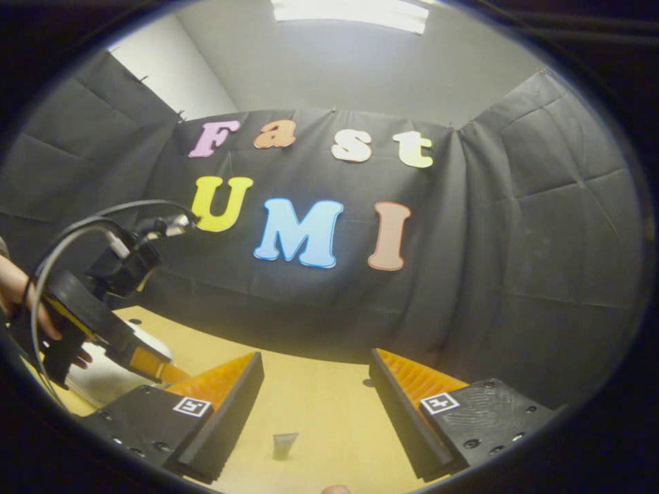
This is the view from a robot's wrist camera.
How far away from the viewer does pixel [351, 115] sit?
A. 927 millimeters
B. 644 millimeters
A
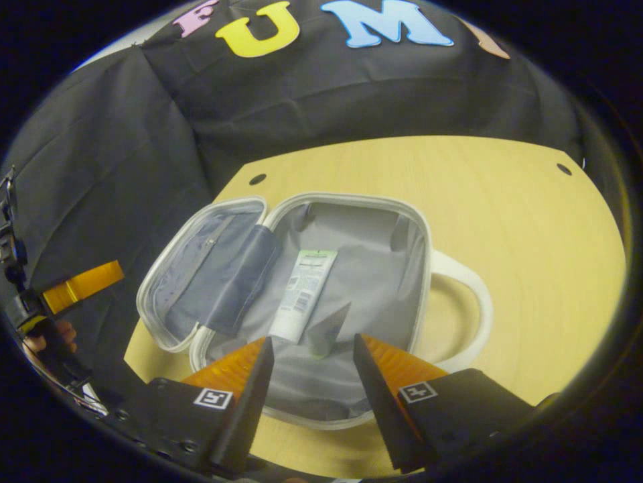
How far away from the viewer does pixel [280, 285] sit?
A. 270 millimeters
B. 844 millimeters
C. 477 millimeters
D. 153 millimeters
A
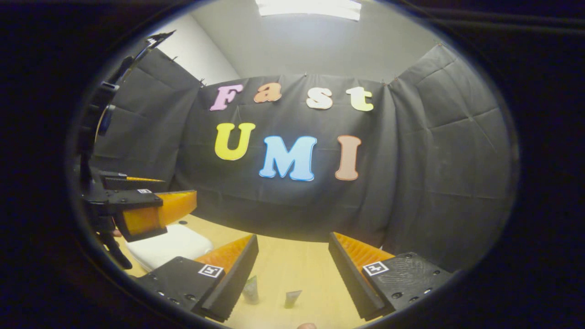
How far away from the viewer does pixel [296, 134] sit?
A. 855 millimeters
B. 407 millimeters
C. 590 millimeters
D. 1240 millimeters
A
